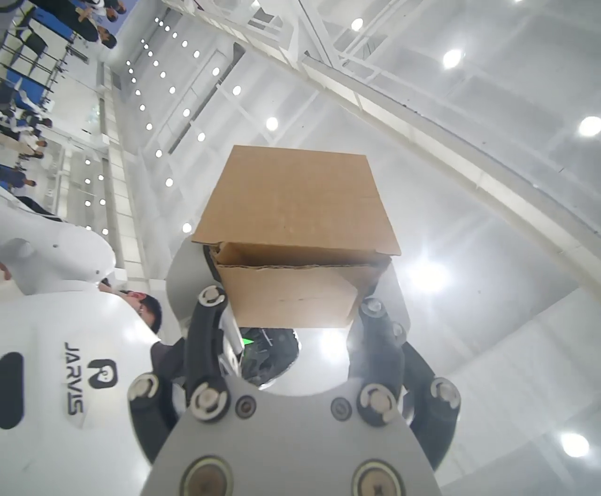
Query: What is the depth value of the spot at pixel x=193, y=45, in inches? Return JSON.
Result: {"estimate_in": 227}
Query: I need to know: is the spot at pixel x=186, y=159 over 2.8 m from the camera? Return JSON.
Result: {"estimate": true}
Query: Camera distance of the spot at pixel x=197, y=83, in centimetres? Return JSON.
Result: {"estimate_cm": 580}
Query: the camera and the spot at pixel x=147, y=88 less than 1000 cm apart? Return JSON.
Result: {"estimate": true}
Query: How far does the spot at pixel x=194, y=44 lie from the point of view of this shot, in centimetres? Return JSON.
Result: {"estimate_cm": 576}
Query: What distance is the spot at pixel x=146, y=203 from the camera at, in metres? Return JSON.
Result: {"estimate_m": 5.93}
